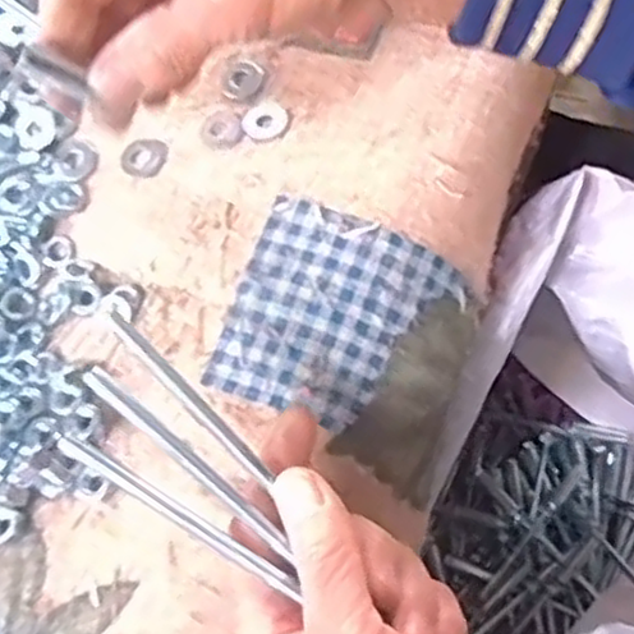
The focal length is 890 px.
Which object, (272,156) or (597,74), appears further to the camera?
(272,156)

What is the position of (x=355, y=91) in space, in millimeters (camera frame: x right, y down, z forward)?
(18, -96, 386)

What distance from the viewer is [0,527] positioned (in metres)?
0.34

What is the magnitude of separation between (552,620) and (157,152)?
0.49 m

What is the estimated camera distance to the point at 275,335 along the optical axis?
1.142 feet

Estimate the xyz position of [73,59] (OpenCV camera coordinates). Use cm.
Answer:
(-8.3, -8.8, 32.4)

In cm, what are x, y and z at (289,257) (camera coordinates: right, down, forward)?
(-1.0, -2.3, 35.8)

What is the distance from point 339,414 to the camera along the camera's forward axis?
1.112 feet

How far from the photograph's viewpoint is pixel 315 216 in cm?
36.2

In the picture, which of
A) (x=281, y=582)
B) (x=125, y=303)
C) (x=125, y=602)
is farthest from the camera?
(x=125, y=303)

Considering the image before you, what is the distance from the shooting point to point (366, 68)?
1.274 ft

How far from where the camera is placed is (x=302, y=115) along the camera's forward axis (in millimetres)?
387

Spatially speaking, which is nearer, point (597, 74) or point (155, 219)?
point (597, 74)

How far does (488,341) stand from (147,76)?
209mm

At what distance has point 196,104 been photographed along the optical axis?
15.92 inches

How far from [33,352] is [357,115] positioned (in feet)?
0.54

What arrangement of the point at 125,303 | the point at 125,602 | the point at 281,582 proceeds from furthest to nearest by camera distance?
the point at 125,303
the point at 125,602
the point at 281,582

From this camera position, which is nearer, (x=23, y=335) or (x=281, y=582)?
(x=281, y=582)

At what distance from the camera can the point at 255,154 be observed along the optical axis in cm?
38.3

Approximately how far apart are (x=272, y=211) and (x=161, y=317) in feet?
0.20

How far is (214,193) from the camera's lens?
1.243 ft

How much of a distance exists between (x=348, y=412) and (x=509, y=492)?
0.41 metres

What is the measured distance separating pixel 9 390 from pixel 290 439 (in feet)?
0.41
